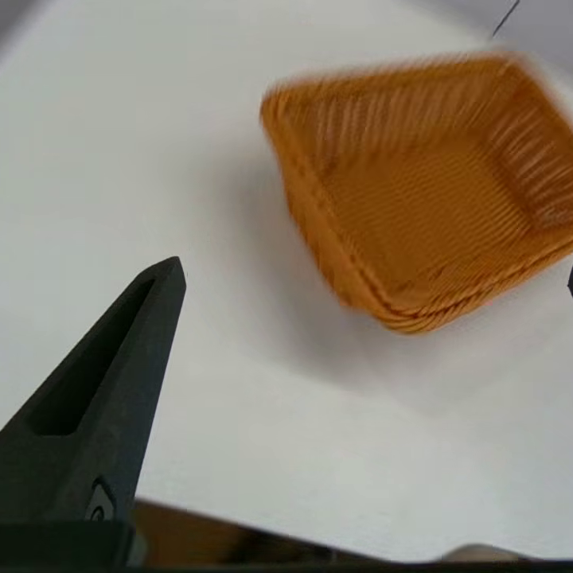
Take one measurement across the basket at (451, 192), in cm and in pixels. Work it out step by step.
Physical size ≈ 19.1 cm
Opposite edges: (385, 70), (501, 292)
Size in pixels = √((501 − 385)² + (292 − 70)²) = 250 px
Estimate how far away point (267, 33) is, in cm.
47.6
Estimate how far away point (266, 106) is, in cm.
34.1
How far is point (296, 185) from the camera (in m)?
0.336
